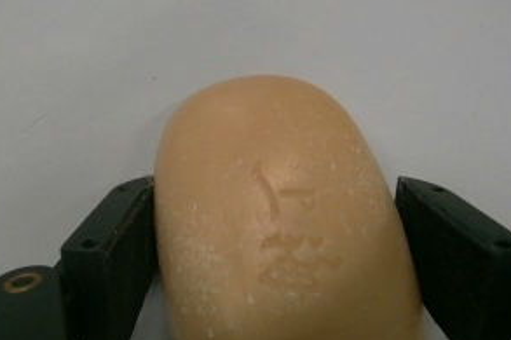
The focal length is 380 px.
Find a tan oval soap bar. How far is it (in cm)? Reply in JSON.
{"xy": [293, 299], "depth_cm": 6.5}
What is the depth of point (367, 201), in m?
0.075
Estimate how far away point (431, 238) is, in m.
0.079
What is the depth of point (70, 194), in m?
0.110
